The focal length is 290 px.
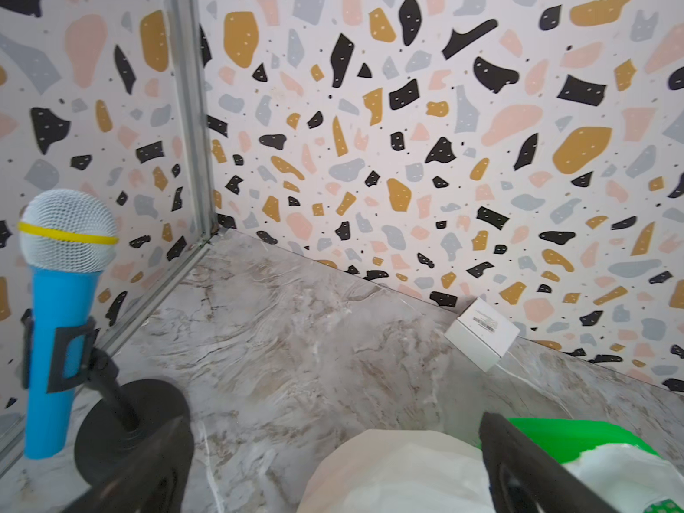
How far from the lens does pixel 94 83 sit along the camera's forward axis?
348mm

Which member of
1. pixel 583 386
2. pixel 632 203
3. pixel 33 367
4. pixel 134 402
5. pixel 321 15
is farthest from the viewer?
pixel 583 386

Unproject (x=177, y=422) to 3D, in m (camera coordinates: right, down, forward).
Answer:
(-0.052, 0.049, 0.088)

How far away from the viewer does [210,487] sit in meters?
0.320

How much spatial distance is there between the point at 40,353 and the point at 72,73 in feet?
0.971

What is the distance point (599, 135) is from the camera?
0.401m

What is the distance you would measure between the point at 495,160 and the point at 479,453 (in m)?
0.373

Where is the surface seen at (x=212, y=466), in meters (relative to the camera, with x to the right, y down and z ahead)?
(-0.155, 0.235, 0.333)

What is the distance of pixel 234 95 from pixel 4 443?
535mm

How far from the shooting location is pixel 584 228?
1.549ft

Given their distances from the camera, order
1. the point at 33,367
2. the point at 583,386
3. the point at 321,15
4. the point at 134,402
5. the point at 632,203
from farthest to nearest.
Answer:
the point at 583,386 > the point at 632,203 > the point at 321,15 > the point at 134,402 > the point at 33,367

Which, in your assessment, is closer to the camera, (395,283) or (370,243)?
(370,243)

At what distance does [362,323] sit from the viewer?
53.3 centimetres

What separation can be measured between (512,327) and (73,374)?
2.006ft

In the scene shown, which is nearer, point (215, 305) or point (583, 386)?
point (215, 305)

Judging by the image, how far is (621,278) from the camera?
503 millimetres

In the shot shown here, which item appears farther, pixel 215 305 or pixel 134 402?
pixel 215 305

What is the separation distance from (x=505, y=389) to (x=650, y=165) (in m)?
0.370

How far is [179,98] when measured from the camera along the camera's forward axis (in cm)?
47.3

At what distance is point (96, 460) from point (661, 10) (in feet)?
2.497

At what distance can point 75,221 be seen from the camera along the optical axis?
0.189m

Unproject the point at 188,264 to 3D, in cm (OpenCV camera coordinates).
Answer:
(-29.2, 1.6, 54.8)

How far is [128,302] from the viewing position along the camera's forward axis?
495 mm
